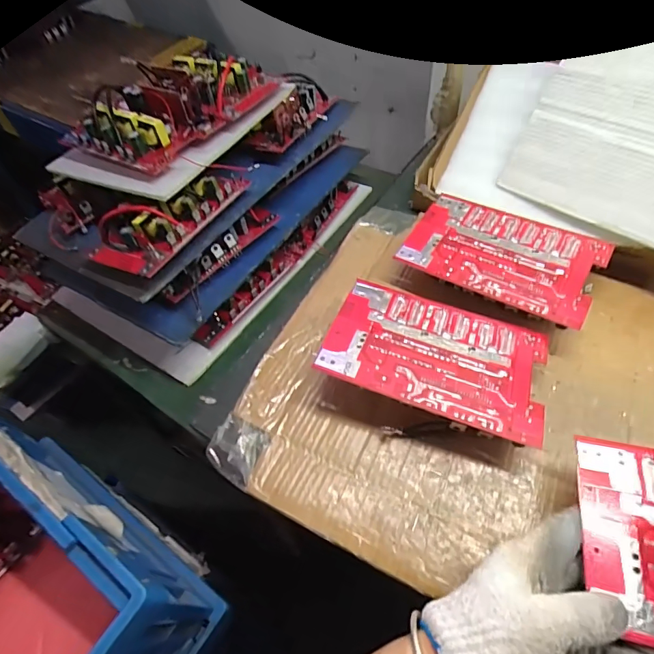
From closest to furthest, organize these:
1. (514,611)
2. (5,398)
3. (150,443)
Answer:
1. (514,611)
2. (5,398)
3. (150,443)

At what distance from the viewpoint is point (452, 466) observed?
0.375 m

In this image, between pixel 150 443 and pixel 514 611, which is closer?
pixel 514 611

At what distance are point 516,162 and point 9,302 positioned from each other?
1123mm

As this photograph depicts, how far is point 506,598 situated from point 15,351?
685 mm

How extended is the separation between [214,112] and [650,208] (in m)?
0.508

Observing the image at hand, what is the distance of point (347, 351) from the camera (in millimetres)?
390

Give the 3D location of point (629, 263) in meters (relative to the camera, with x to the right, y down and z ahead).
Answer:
(0.359, -0.075, 0.504)

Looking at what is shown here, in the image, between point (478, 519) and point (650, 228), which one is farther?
point (650, 228)

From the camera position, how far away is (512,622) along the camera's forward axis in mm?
250

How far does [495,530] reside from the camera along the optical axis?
1.127 ft

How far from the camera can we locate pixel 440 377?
379 mm

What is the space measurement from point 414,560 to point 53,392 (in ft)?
3.871

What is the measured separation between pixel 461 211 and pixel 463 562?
0.369 m

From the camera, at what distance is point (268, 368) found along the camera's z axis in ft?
1.452

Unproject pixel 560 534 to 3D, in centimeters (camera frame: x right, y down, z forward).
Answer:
(16.3, 14.4, 29.6)

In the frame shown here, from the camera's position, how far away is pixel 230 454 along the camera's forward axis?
38.7 cm

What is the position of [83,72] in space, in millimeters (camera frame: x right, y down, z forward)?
(-520, -543, 910)

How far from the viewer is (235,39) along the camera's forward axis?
43.19 inches

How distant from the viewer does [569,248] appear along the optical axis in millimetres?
456

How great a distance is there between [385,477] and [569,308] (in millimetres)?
240

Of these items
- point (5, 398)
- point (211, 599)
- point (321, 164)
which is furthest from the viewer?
point (5, 398)

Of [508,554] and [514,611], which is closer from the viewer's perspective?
[514,611]
